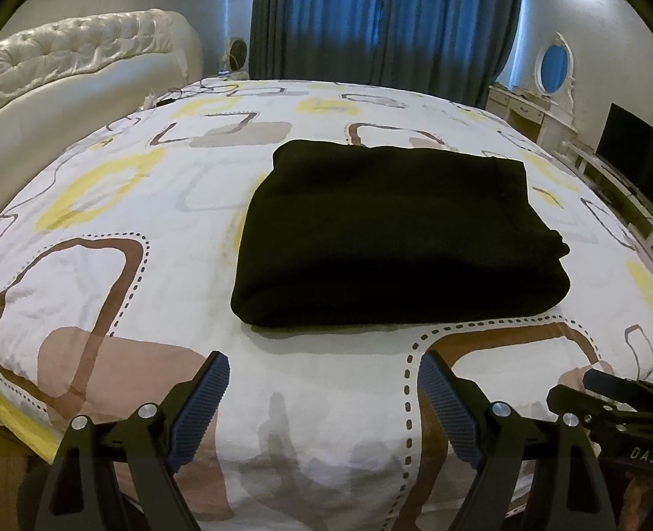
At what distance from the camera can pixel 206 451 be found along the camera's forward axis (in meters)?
0.128

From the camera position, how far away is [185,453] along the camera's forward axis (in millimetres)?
59

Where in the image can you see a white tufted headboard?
(78,67)

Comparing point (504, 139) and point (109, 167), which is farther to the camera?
point (504, 139)

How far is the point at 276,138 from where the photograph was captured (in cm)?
50.5

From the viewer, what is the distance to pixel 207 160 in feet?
1.371

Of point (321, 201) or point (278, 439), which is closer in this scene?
point (278, 439)

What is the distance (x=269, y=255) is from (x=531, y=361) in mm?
250

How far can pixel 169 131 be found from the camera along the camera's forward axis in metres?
0.563

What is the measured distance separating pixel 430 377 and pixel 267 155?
43.8 centimetres

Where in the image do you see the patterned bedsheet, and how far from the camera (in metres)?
(100, 259), 0.233 metres

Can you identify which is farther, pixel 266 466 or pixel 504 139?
pixel 504 139

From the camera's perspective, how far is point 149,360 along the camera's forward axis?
0.165 metres

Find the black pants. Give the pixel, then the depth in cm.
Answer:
(394, 237), 20.7 cm

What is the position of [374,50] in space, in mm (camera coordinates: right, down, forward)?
(516, -2306, 2210)

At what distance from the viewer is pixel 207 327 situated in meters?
0.193

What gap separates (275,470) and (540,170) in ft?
3.262

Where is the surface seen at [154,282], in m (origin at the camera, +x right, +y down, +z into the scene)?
(-0.161, 0.014, 0.219)

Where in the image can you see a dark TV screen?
[639, 165]

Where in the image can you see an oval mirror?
(555, 67)

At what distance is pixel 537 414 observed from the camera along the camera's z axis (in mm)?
151

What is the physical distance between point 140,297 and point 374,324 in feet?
0.681
